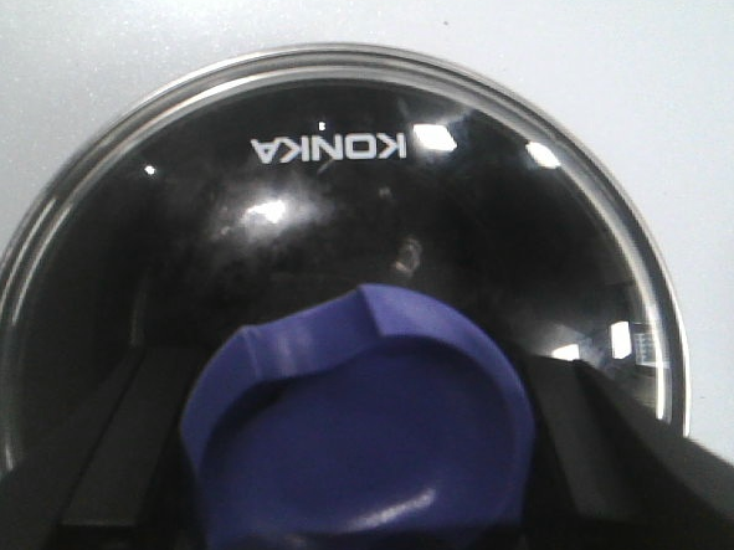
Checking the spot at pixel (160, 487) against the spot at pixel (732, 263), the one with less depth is the spot at pixel (160, 487).
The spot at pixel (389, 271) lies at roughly 14.7 cm from the camera.
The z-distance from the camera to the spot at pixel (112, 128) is 14.6 cm.
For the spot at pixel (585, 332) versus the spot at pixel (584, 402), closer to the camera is the spot at pixel (584, 402).
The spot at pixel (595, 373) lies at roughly 10.3 cm from the camera.
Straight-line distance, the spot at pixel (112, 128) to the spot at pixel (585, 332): 12.6 cm.
